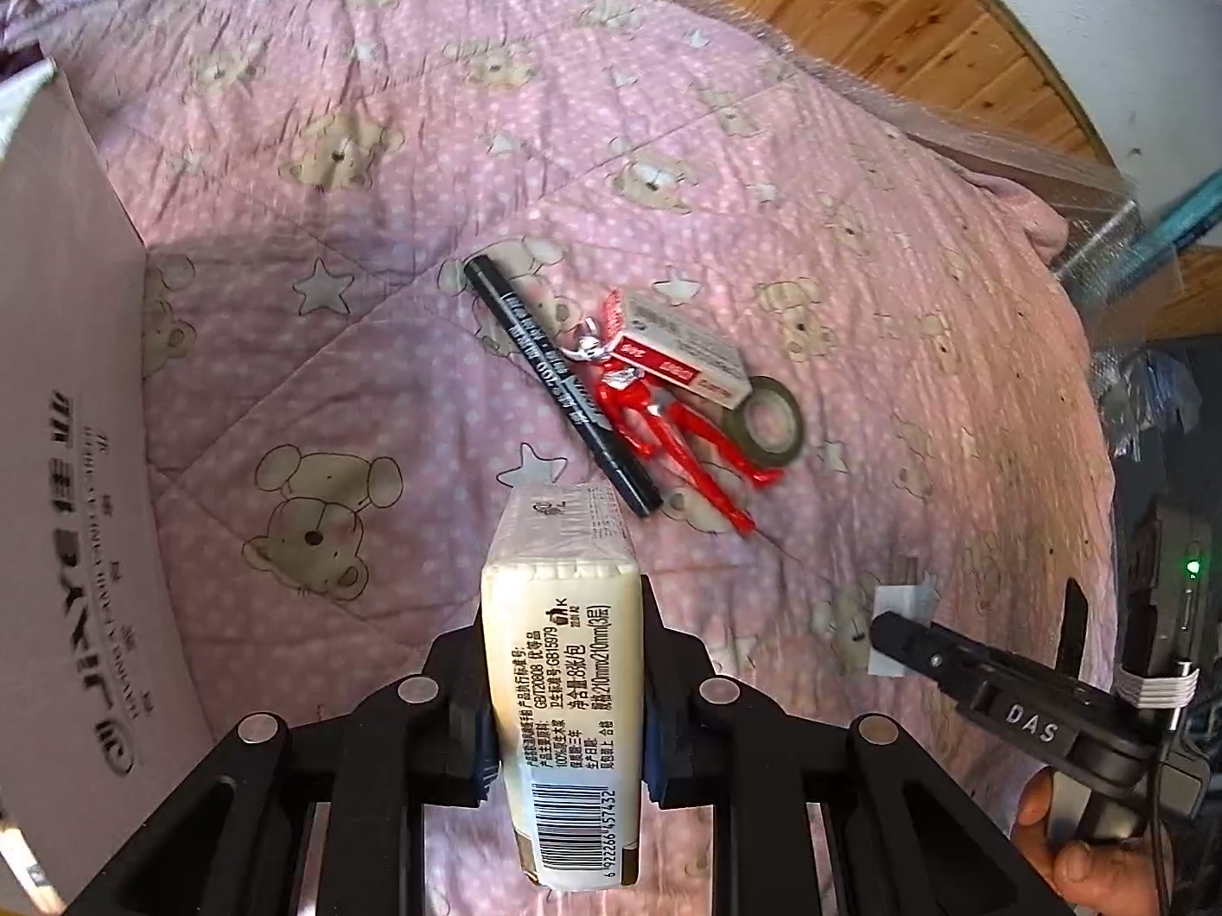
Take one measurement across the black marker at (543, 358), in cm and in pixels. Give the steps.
Real size ≈ 13.9 cm
Edge pixels: (471, 258), (653, 511)
Size in the image = √((653 - 471)² + (511 - 258)²) = 312 px
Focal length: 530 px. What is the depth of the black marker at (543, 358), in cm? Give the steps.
Distance = focal length × real size / size in the image = 530 × 13.9 / 312 = 23.6 cm
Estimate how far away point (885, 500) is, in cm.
28.7
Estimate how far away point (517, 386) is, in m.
0.23
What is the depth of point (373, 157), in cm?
23.0
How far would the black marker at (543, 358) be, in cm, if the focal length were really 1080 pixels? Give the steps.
Distance = focal length × real size / size in the image = 1080 × 13.9 / 312 = 48.1 cm
